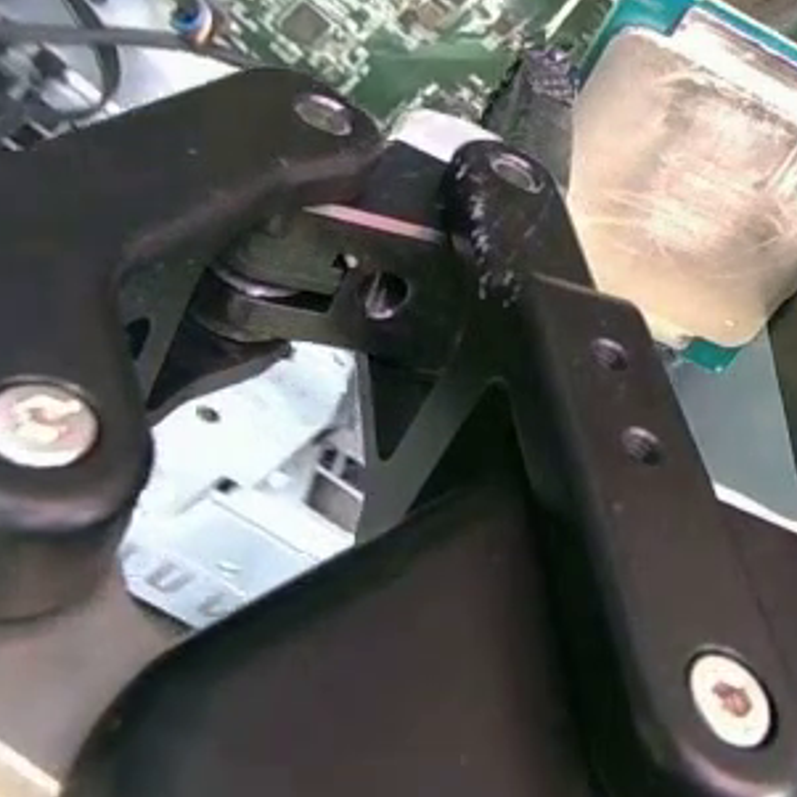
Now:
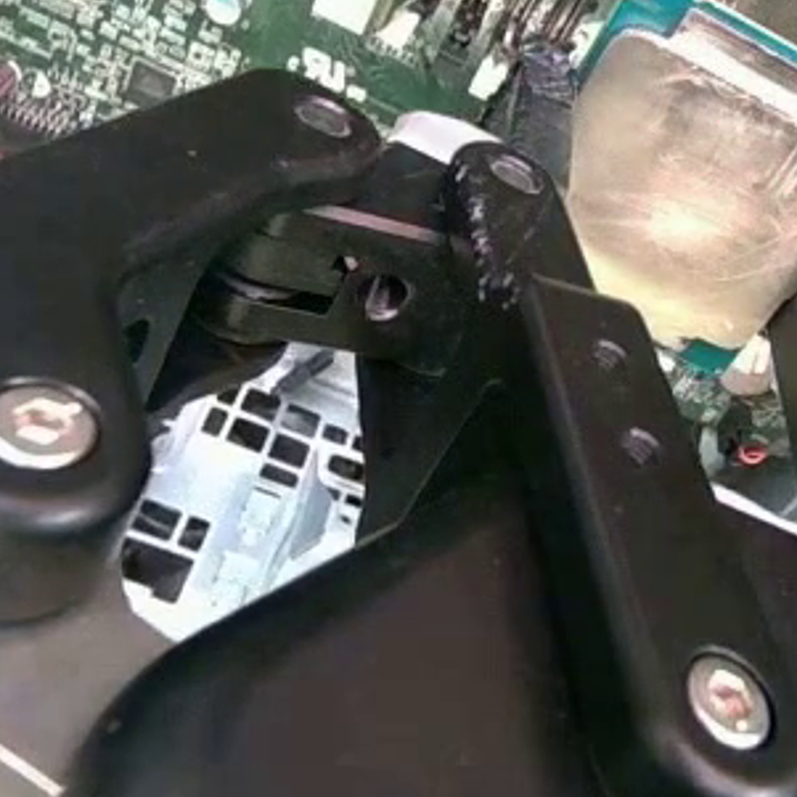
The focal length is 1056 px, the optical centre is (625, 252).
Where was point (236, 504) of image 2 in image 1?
hidden
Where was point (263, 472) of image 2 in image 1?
hidden
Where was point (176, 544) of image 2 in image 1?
hidden
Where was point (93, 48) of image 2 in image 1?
out of view
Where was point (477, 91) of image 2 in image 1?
out of view
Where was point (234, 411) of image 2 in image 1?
hidden
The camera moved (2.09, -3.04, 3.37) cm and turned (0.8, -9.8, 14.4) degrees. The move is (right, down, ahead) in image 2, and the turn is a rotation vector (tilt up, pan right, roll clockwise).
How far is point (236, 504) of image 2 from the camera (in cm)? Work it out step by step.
Match in image 1: hidden, so can't triangulate
Depth ≈ 29.8 cm
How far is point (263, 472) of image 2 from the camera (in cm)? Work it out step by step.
Match in image 1: hidden, so can't triangulate
Depth ≈ 31.1 cm
